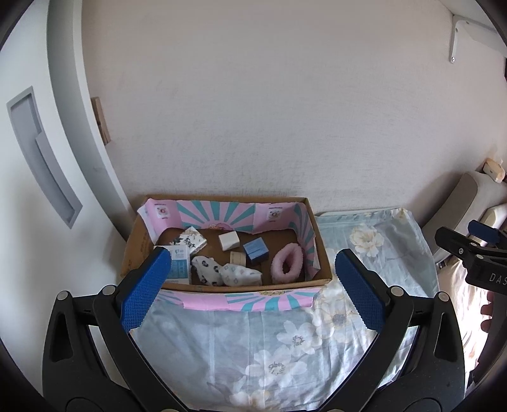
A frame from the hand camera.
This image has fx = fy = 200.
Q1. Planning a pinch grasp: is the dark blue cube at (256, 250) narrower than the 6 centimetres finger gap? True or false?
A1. True

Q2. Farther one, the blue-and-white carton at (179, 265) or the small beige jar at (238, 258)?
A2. The small beige jar

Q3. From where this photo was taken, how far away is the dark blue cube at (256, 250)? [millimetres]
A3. 349 millimetres

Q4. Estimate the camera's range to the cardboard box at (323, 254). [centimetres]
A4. 28.9 centimetres

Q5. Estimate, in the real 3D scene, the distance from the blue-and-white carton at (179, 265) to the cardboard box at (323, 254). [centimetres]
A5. 23.5 centimetres

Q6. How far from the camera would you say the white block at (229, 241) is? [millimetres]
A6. 374 millimetres

